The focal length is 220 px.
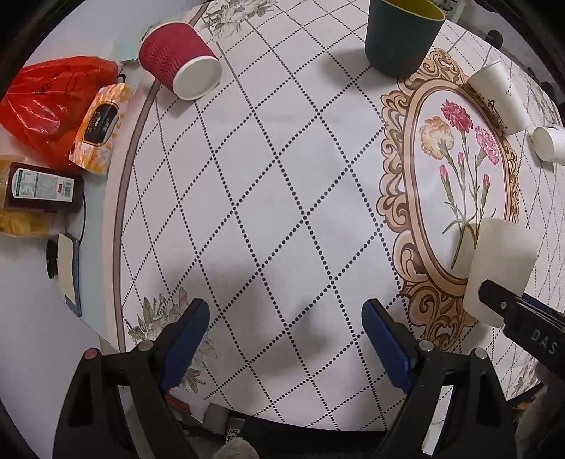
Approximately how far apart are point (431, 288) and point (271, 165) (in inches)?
7.68

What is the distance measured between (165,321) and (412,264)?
0.272 metres

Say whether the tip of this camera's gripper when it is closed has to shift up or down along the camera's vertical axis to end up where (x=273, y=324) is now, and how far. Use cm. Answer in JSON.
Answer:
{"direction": "down", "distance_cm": 4.7}

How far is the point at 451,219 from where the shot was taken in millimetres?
166

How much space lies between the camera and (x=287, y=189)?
19.2 centimetres

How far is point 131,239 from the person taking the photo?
0.738 ft

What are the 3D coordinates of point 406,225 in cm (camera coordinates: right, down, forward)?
(11.1, -1.2, 17.5)

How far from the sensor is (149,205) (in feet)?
0.720

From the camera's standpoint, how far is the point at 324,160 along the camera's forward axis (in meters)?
0.186

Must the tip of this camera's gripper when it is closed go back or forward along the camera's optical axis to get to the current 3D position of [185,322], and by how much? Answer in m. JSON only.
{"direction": "back", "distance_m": 0.045}

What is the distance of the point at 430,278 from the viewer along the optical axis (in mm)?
170

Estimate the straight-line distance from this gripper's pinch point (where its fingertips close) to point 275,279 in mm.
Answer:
65

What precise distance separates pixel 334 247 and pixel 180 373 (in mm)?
154

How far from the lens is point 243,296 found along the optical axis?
0.200 meters

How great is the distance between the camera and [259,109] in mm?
196

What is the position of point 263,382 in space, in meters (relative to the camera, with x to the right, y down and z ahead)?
(-0.022, 0.156, 0.198)

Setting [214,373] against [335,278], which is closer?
[335,278]

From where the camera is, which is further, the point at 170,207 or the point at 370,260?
the point at 170,207

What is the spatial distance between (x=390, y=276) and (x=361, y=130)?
0.458 feet

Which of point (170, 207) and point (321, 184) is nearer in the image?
point (321, 184)

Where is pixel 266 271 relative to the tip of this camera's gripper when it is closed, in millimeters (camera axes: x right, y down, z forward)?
(-16, -5, 66)

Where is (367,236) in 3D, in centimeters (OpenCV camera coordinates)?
(7.3, -0.2, 18.1)

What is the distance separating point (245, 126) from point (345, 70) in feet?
0.427

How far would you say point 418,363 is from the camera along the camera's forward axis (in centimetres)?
6.0

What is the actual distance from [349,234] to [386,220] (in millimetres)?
38
